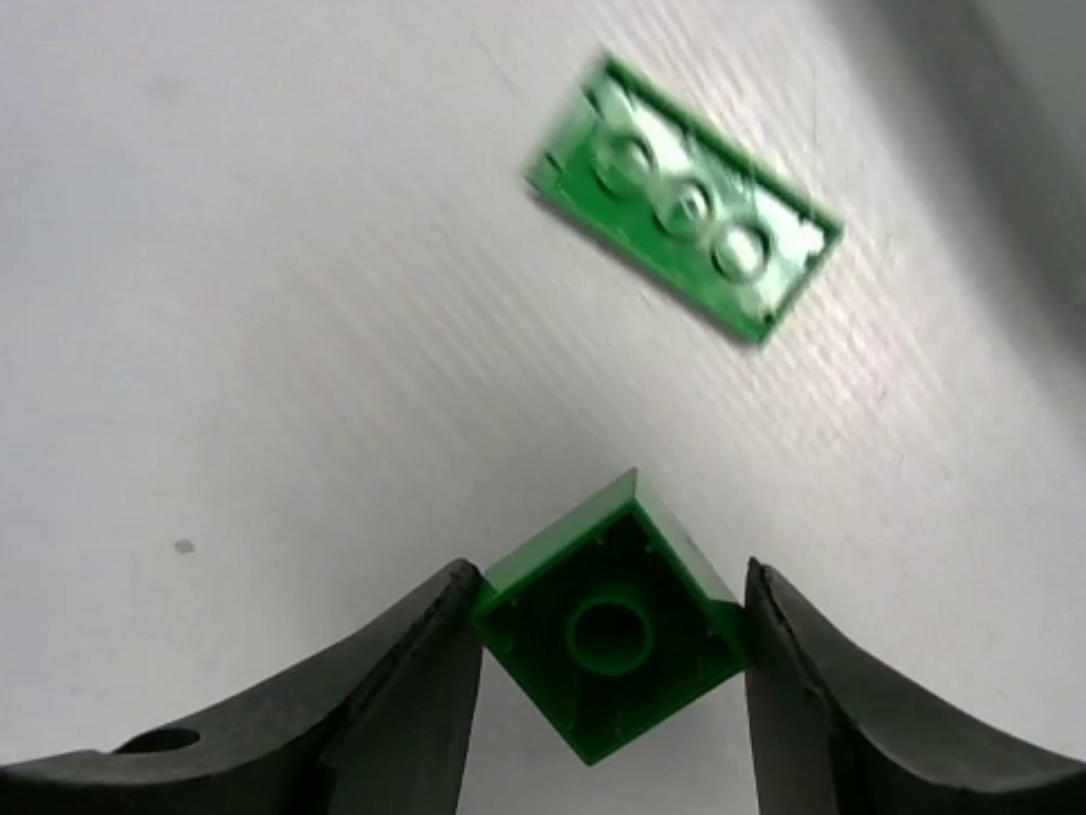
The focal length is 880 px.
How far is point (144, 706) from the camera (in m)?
0.223
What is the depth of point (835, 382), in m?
0.208
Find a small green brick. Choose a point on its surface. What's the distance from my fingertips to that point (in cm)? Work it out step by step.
Where the fingertips would meet: pixel (614, 582), depth ≈ 14.9 cm
Small green brick: pixel (629, 162), depth ≈ 19.3 cm
Ahead = object depth - fingertip depth = 19.3 - 14.9 = 4.4 cm
Right of the fingertips ≈ 0.1 cm
Down from the fingertips ≈ -8.7 cm
Total distance = √(ahead² + right² + down²) = √(4.4² + 0.1² + (-8.7)²) = 9.7 cm
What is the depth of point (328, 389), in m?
0.210
